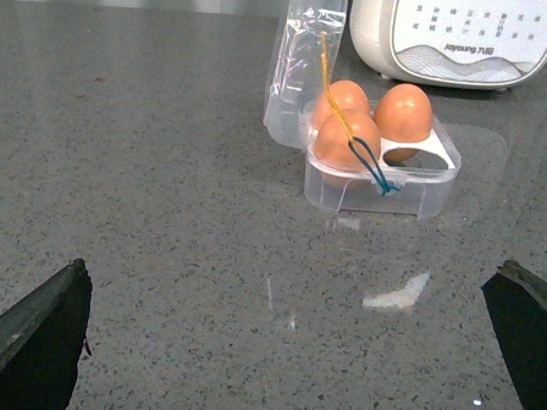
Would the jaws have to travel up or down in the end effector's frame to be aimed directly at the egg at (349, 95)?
For pointing at the egg at (349, 95), the required vertical shift in the gripper's own frame is down.
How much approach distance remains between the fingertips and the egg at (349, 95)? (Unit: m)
The gripper's remaining advance to be level with the egg at (349, 95) is 0.244m.
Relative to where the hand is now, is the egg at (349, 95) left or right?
With respect to the fingers, the egg at (349, 95) is located on the right.
